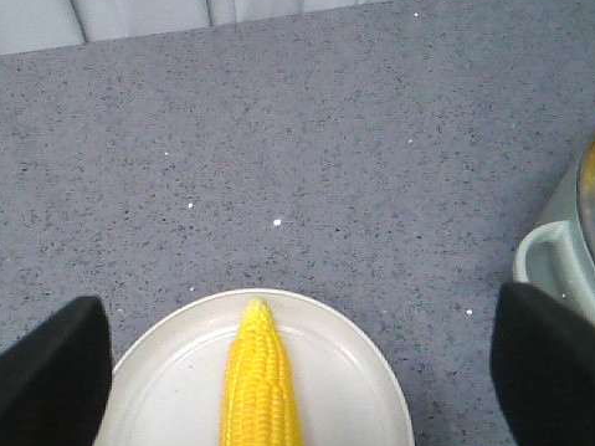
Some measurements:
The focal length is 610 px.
distance from the point at x=375, y=275 to the point at x=225, y=378 in millimeters?
139mm
Can you tell me whether the point at x=375, y=275 or the point at x=565, y=429 is closer to the camera?
The point at x=565, y=429
Distance of the point at x=103, y=441 from the lens in millimeters?
385mm
